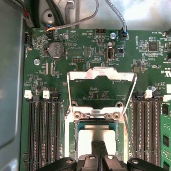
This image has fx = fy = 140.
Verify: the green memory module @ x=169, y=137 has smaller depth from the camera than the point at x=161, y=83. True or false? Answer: True
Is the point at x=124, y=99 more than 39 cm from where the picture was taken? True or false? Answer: False
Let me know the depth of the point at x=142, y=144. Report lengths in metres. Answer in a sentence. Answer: Relative to the camera, the point at x=142, y=144 sits at a depth of 0.166 m.
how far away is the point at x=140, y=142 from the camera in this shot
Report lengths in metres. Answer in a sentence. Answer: Along the camera's viewing axis, the point at x=140, y=142 is 0.166 m out.
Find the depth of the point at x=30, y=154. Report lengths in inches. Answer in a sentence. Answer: From where the picture was taken, the point at x=30, y=154 is about 6.5 in away.
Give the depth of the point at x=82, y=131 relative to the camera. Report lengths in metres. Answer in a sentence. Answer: Seen from the camera, the point at x=82, y=131 lies at a depth of 0.161 m.
